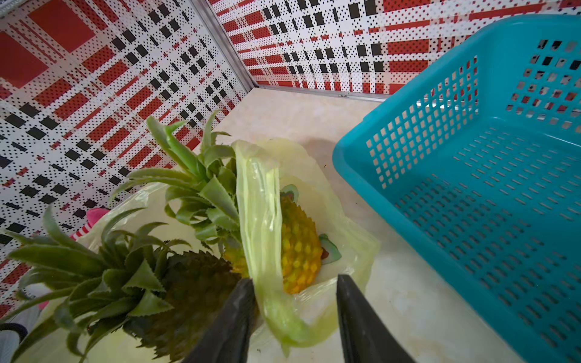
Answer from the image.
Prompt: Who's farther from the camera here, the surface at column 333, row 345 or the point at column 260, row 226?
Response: the surface at column 333, row 345

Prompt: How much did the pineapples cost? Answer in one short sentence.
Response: I can't tell their price from the photo.

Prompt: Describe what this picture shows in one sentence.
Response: Pineapples with green leafy tops sit in a pale, thin plastic bag beside an empty basket with holes in its sides, with a black gripper at the bottom edge and patterned perforated panels behind.

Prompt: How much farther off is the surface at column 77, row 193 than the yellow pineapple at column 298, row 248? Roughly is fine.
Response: 32 cm

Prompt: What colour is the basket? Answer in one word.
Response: Teal

